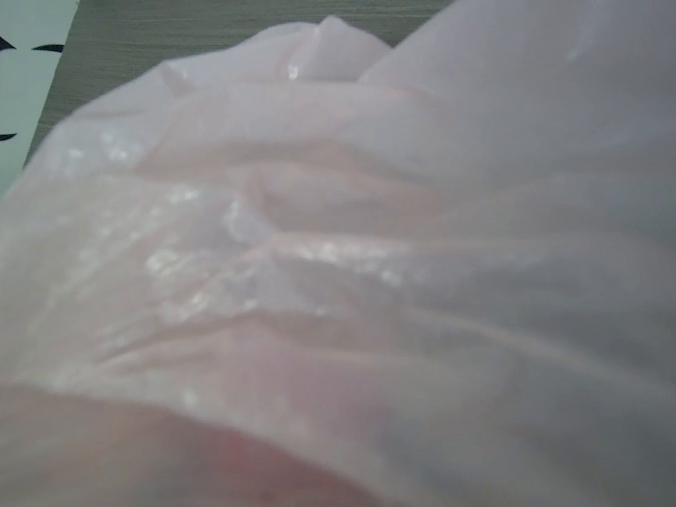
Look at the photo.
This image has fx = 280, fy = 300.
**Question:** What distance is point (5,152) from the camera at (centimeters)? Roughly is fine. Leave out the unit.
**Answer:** 31

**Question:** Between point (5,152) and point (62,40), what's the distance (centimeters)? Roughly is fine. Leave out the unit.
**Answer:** 16

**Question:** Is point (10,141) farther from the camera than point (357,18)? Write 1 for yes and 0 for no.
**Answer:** 1

